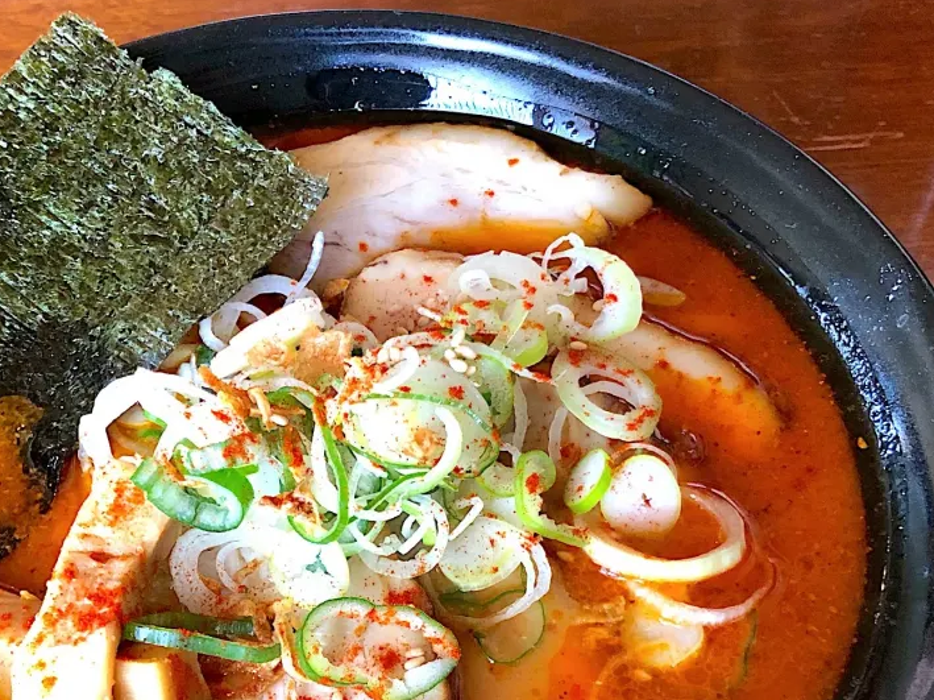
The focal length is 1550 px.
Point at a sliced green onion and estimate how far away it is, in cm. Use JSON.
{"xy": [366, 667], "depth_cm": 25.9}
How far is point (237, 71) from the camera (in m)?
0.309
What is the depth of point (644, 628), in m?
0.272
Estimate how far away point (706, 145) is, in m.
0.297
